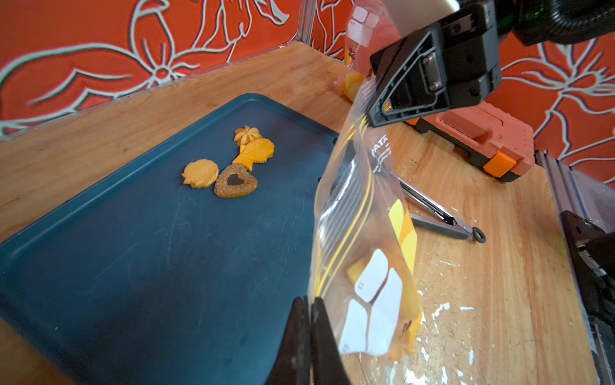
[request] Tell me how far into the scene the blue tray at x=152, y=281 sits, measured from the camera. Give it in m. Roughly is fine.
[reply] About 0.20 meters
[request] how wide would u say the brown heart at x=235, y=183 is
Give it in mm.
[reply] About 46 millimeters
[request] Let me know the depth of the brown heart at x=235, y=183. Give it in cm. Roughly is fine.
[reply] About 27 centimeters
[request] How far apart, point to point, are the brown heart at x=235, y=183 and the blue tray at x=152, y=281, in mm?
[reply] About 124 millimeters
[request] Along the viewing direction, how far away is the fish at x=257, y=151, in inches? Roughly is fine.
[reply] About 12 inches
